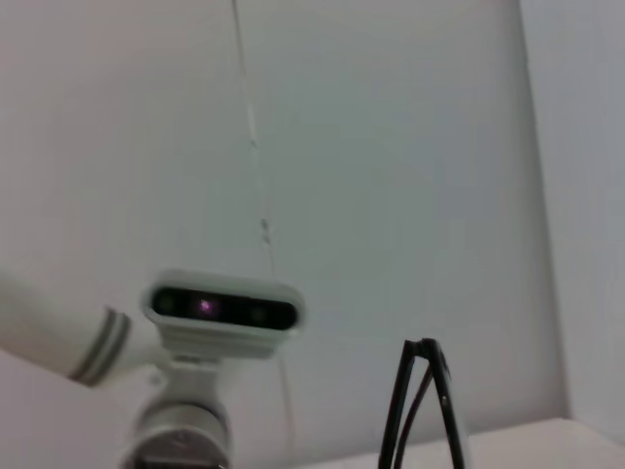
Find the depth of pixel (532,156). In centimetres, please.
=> The depth is 77.8cm.
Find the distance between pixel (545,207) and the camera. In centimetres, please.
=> The camera is 78.9cm from pixel (545,207).
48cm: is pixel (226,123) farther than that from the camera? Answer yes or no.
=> yes
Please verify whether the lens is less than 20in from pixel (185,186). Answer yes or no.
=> no
